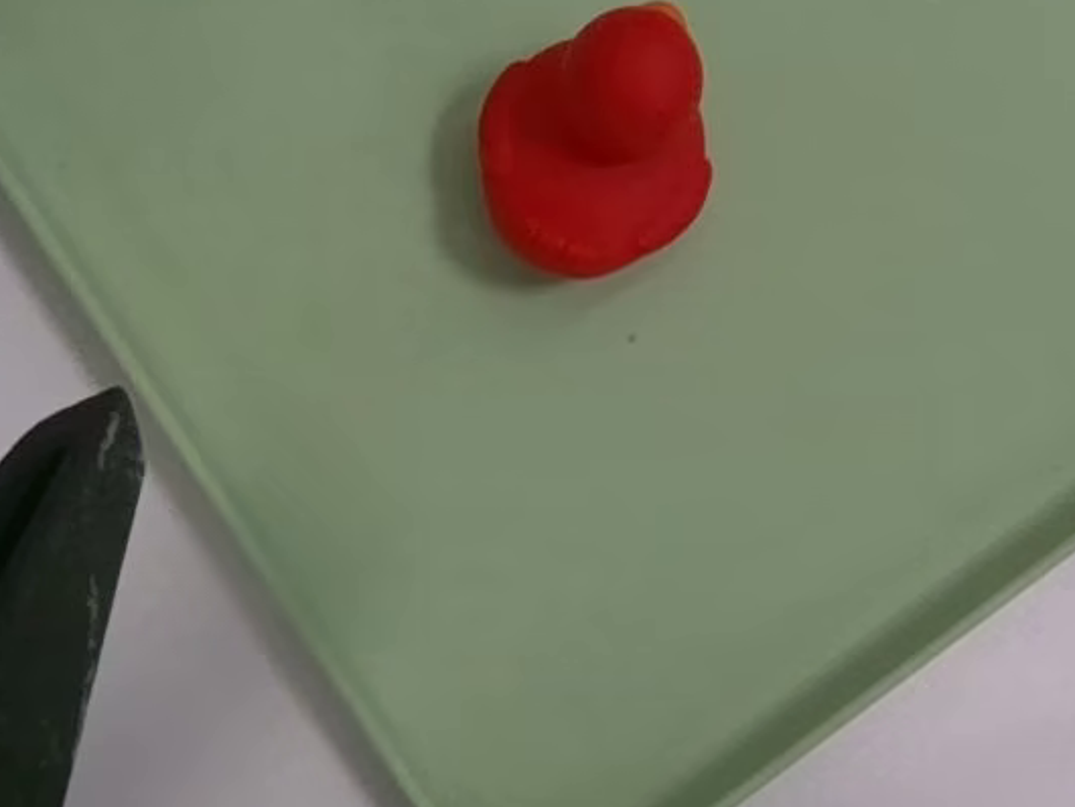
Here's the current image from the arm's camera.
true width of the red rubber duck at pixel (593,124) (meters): 0.043
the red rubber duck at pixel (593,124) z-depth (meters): 0.239
